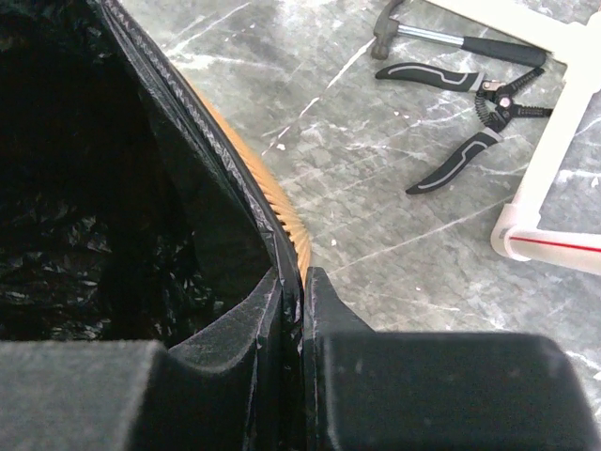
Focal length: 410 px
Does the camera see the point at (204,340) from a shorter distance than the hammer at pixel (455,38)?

yes

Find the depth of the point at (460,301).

It's about 40.9 cm away.

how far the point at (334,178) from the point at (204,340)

34.9 cm or so.

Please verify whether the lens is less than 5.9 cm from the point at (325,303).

no

